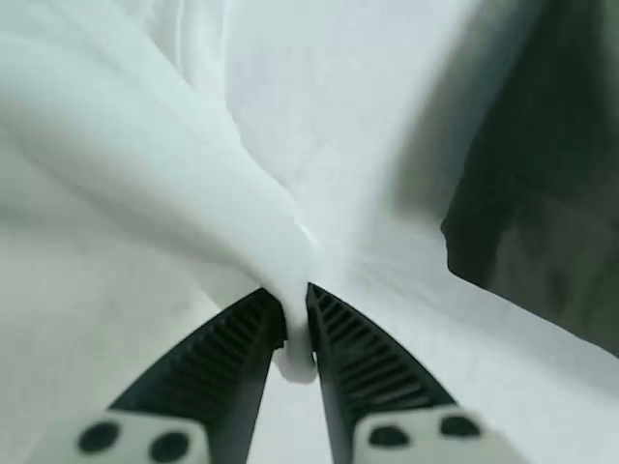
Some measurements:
Comparing how far point (297, 138) and point (454, 427) are from the camera, the farther is point (297, 138).
Along the camera's viewing axis, point (535, 391) is eight inches out.
From the lens, point (191, 329) is about seven inches away.
Measured from the camera, point (368, 45) is seven inches away.
From the lens, point (269, 137) is about seven inches away.
The camera sees point (354, 51) at a depth of seven inches.
